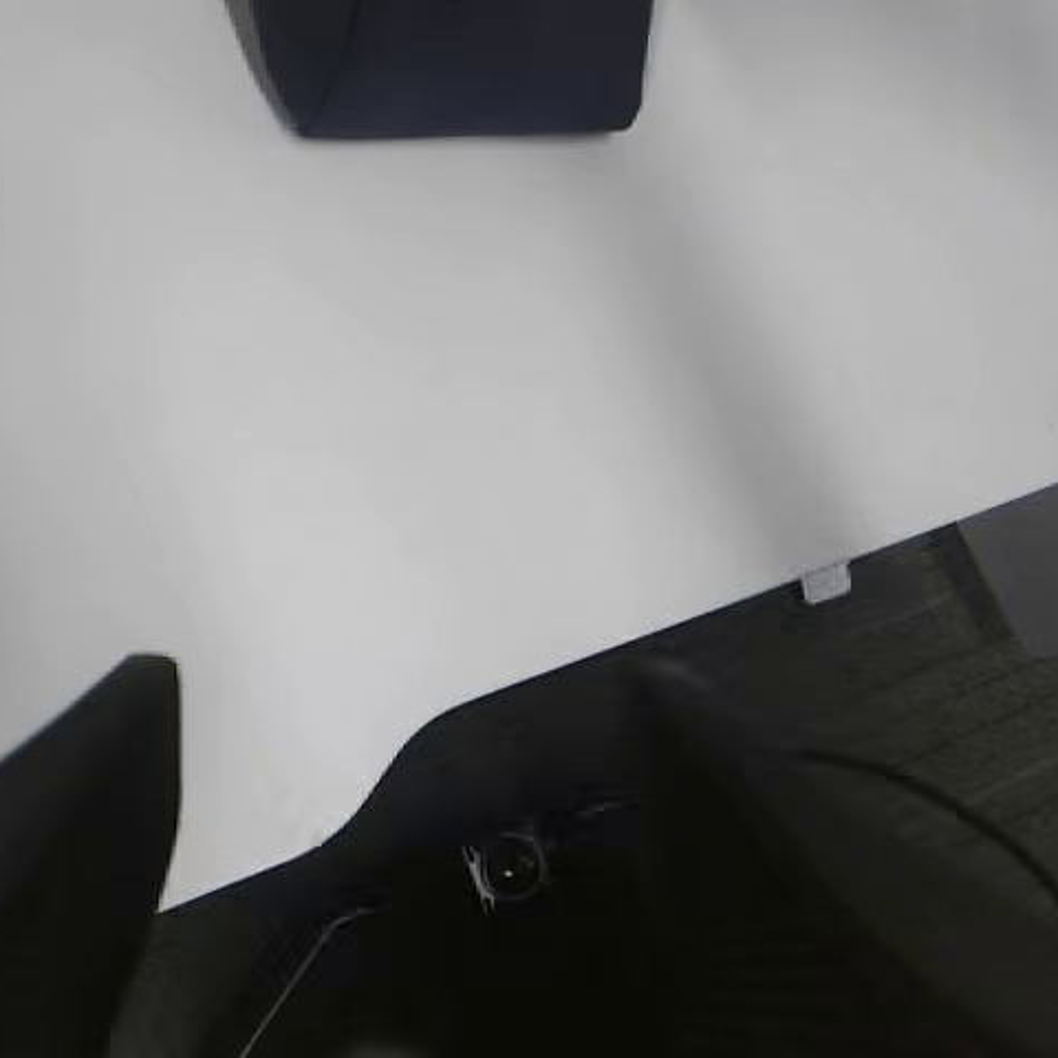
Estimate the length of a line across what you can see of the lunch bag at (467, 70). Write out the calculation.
Physical size: about 14.2 cm
Opposite edges: (252, 70), (644, 70)
Size in the image = 644 - 252 = 392 px
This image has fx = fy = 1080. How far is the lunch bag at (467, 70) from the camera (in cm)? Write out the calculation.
Distance = focal length * physical size / size in the image = 1080 * 14.2 / 392 = 39.1 cm
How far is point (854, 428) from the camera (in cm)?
40.0
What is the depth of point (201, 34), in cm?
40.3
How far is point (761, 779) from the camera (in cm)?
9.1
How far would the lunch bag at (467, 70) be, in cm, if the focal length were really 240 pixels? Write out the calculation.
Distance = focal length * physical size / size in the image = 240 * 14.2 / 392 = 8.7 cm
